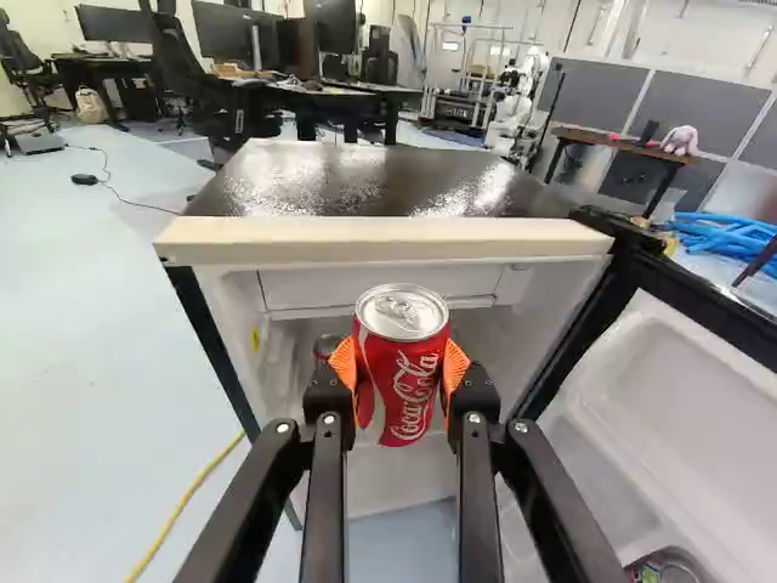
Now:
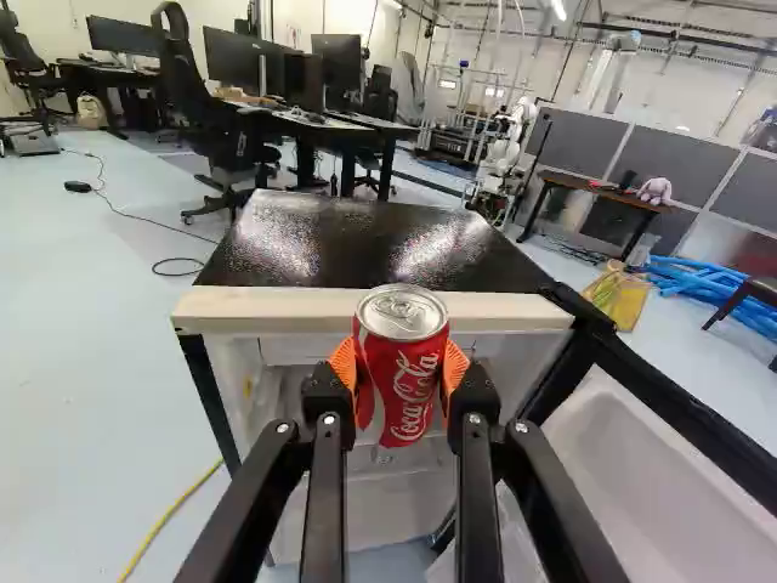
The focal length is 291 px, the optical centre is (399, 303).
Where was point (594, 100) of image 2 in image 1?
[610, 45]
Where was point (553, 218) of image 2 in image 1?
[568, 179]
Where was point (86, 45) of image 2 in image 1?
[79, 37]
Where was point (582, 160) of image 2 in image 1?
[599, 114]
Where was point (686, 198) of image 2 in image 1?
[713, 148]
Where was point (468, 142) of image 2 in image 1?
[474, 106]
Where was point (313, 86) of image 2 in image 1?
[308, 53]
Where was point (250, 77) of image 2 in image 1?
[244, 50]
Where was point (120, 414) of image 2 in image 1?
[144, 393]
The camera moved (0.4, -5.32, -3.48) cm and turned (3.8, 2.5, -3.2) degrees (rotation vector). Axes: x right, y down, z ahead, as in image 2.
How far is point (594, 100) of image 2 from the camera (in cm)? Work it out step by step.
In image 1: (610, 45)
Lens distortion: too large to triangulate
Depth ≈ 310.3 cm
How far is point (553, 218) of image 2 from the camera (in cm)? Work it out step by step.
In image 1: (568, 179)
Lens distortion: small
Corrected for the turn = (568, 179) rotated by (-3.8, -2.5, 3.2) degrees = (553, 213)
Parallax in y = 213 - 218 = -5 px, too small to triangulate
Depth ≈ 317.4 cm
